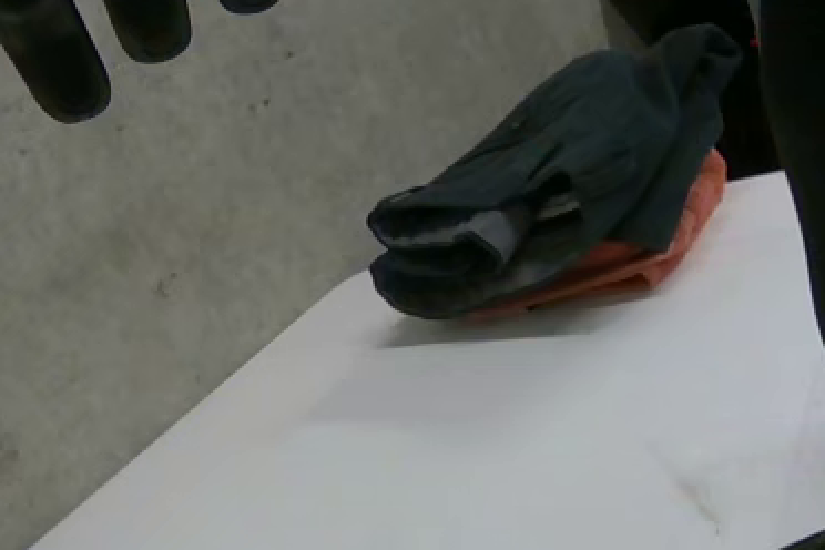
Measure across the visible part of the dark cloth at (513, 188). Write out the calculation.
Actual span ≈ 25.6 cm
Endpoints: (375, 232), (720, 123)
Apparent span = √((720 − 375)² + (232 − 123)²) = 362 px
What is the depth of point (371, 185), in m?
1.04
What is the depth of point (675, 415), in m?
0.45
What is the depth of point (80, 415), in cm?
70.9
